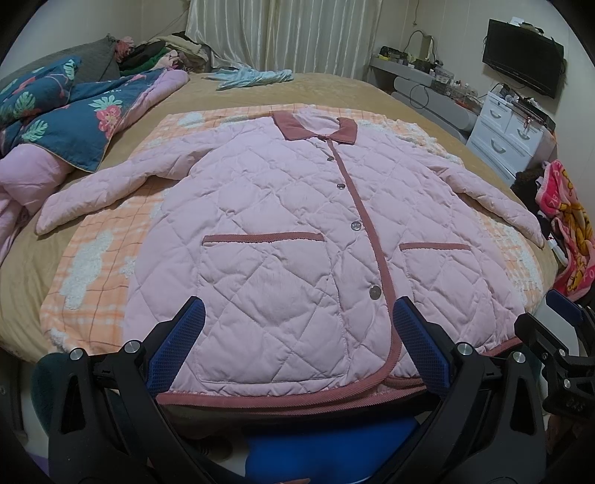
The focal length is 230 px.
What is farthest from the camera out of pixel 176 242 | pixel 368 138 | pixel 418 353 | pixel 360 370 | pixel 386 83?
pixel 386 83

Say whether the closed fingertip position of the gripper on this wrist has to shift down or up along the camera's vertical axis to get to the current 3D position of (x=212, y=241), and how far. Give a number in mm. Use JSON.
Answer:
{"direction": "up", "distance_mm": 30}

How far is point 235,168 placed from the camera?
0.380 meters

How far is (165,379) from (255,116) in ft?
2.359

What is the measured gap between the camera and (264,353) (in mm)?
189

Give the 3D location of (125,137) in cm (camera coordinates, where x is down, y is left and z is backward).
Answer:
(-33.5, 57.9, -56.1)

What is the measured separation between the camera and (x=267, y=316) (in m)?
0.207

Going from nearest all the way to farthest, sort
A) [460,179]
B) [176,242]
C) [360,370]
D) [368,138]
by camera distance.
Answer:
1. [360,370]
2. [176,242]
3. [460,179]
4. [368,138]

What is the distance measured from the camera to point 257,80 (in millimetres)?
986

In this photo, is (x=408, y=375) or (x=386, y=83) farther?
(x=386, y=83)

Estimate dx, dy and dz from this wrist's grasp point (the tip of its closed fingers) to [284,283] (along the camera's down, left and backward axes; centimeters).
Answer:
(1.2, 1.2, -9.6)

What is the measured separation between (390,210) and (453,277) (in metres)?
0.144

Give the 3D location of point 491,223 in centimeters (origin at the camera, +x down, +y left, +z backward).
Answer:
(-3.1, -46.3, -39.8)

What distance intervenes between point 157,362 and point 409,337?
104 mm

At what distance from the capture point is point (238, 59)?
2.001 metres

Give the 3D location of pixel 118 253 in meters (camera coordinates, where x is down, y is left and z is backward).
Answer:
(0.024, 0.261, -0.261)

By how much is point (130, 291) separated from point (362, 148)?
52.5 cm

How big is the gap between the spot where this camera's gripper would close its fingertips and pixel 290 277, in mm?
101

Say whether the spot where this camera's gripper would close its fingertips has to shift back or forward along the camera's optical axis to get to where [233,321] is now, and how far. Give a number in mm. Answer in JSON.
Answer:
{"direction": "forward", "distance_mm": 72}

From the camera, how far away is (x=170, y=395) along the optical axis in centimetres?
15.5

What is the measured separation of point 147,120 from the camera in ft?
2.159

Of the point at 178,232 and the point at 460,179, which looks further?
the point at 460,179

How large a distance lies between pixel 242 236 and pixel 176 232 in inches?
3.37

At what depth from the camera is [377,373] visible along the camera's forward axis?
19.0cm

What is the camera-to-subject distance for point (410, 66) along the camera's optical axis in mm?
1885

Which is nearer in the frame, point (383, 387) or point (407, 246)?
point (383, 387)

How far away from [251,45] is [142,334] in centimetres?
288.3
